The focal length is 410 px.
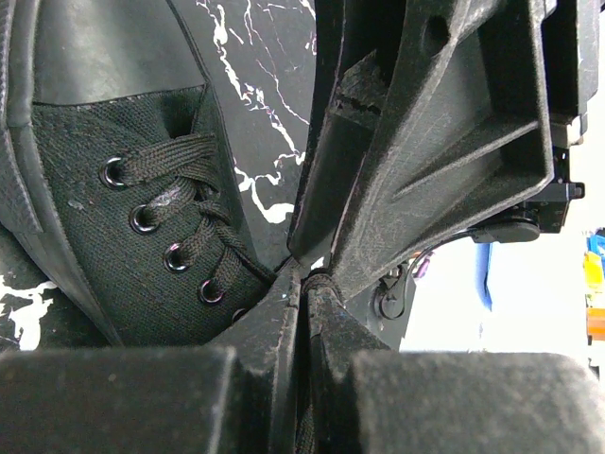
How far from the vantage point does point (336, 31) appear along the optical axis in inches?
5.12

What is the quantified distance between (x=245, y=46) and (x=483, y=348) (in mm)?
703

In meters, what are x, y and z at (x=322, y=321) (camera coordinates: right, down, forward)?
(0.005, 0.022, 0.097)

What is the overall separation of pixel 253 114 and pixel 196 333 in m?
0.14

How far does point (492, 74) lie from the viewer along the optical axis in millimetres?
121

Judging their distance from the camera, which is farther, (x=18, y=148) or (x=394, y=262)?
(x=394, y=262)

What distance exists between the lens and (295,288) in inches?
4.90

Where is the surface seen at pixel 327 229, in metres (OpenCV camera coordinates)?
(0.009, 0.001, 0.148)

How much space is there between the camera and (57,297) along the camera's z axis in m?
0.14

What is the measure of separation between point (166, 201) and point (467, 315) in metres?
0.63

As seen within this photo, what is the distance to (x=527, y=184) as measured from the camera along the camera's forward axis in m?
0.13

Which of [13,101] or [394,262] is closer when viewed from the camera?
[13,101]

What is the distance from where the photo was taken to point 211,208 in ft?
0.47

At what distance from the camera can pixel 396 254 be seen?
0.440ft

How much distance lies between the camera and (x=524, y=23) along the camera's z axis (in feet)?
0.34

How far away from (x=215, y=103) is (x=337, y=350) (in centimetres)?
11.5

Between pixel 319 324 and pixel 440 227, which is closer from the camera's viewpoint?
pixel 319 324

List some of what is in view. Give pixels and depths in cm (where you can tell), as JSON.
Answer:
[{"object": "marbled table", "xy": [247, 57], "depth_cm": 23.4}, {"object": "lace", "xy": [237, 246]}]
